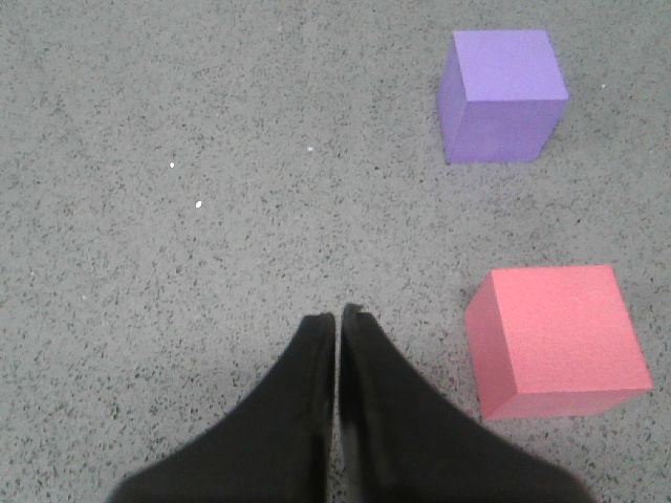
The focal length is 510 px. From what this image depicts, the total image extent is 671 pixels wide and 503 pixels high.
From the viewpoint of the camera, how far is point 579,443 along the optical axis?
265 mm

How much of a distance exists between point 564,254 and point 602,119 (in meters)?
0.122

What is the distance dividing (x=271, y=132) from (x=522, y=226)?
18.3 cm

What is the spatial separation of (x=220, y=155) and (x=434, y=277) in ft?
0.548

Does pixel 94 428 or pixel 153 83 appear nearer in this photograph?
pixel 94 428

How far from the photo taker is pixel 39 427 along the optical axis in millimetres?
267

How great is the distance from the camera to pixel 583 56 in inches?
16.14

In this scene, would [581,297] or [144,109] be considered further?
[144,109]

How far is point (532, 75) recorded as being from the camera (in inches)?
12.36

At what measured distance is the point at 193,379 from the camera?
27.9 centimetres

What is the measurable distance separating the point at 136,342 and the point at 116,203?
0.097 meters

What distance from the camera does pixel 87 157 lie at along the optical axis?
35.4 cm

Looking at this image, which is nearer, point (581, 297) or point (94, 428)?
point (581, 297)

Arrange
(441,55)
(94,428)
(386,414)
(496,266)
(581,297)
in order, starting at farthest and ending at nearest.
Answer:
(441,55) > (496,266) > (94,428) > (581,297) > (386,414)

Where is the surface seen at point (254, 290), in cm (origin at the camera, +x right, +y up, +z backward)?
(-4.9, -3.7, -30.6)

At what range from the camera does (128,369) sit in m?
0.282

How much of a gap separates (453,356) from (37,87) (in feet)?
1.158

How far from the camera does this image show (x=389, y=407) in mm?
77

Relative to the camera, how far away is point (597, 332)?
23.3cm

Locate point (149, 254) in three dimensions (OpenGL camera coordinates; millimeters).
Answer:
(-115, -16, -317)

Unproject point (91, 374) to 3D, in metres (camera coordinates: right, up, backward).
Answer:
(-0.132, -0.079, -0.280)

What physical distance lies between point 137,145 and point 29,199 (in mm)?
76

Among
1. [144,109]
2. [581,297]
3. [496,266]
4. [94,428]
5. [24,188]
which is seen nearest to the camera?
[581,297]
